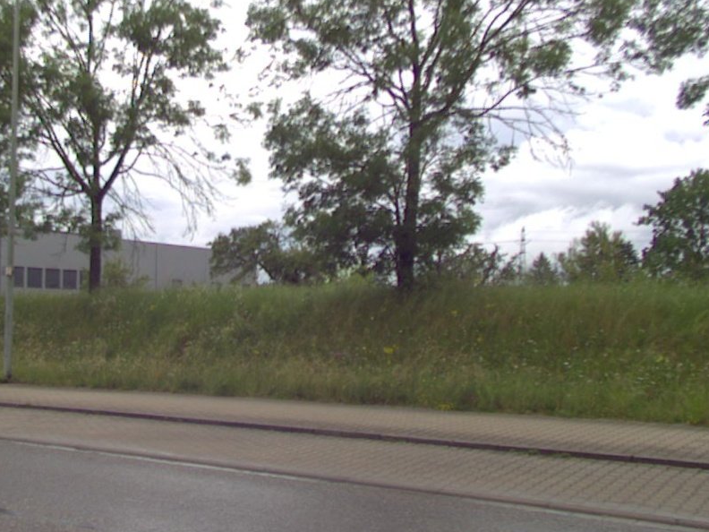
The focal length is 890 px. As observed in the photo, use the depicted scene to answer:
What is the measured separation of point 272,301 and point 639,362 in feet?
29.4

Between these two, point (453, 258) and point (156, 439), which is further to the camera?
point (453, 258)

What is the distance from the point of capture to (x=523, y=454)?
10.7 m

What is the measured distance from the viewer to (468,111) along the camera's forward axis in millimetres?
22007

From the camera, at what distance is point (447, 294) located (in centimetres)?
1929

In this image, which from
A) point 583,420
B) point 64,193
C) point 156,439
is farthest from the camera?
point 64,193

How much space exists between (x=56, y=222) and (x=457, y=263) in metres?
11.0

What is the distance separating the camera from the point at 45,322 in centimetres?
2532

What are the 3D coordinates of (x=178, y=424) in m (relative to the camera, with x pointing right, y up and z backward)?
(-2.65, -2.33, -13.23)

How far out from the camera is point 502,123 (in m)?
22.9

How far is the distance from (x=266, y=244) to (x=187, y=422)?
49.0 meters

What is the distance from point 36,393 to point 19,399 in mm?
1471

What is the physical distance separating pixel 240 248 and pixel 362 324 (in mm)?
46448

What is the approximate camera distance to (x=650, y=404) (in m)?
13.6

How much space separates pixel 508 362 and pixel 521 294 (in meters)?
2.80

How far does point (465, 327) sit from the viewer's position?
718 inches

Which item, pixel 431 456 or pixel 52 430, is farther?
pixel 52 430

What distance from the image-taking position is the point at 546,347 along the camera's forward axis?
17027mm

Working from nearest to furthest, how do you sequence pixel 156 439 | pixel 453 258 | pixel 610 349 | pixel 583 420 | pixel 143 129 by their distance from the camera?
1. pixel 156 439
2. pixel 583 420
3. pixel 610 349
4. pixel 453 258
5. pixel 143 129

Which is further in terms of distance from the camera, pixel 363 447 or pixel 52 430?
pixel 52 430

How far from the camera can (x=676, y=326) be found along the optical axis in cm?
1675

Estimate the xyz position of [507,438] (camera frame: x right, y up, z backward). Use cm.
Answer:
(180, -203, -1130)

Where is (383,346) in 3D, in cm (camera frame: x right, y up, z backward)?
(52, -154, -1806)
